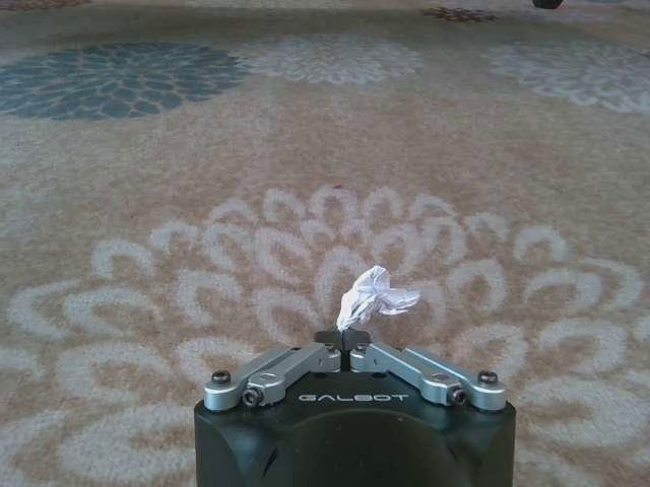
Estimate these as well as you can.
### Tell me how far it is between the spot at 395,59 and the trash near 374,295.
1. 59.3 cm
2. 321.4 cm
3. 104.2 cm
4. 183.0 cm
1. 59.3 cm

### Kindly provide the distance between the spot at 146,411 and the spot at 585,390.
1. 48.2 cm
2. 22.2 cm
2. 22.2 cm

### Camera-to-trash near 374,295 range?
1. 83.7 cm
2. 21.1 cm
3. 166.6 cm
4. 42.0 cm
2. 21.1 cm

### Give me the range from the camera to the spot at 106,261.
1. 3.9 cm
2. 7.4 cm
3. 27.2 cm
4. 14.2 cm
3. 27.2 cm

